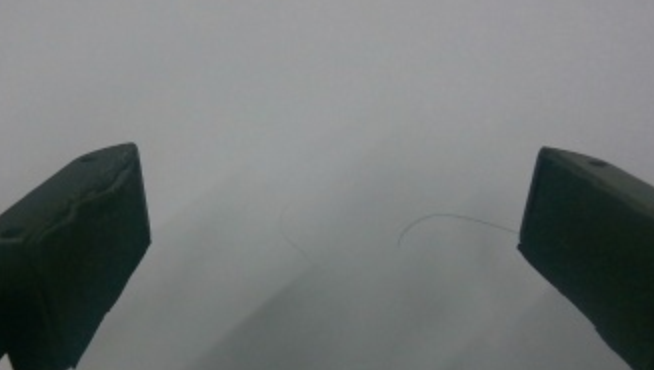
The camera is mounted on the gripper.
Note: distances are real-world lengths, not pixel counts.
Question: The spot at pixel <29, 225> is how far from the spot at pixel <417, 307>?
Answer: ~9.1 cm

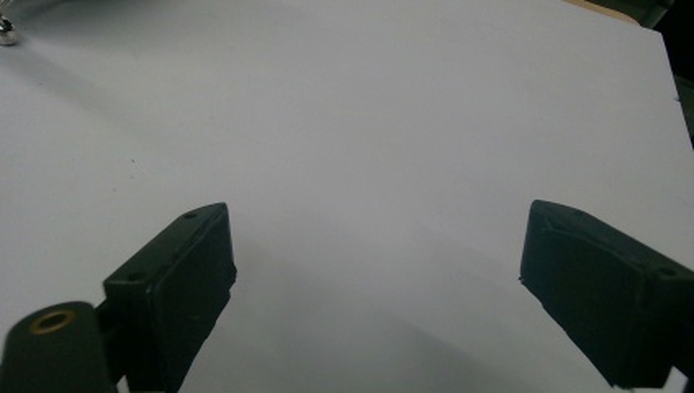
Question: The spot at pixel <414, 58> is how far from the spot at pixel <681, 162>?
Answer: ~17.5 cm

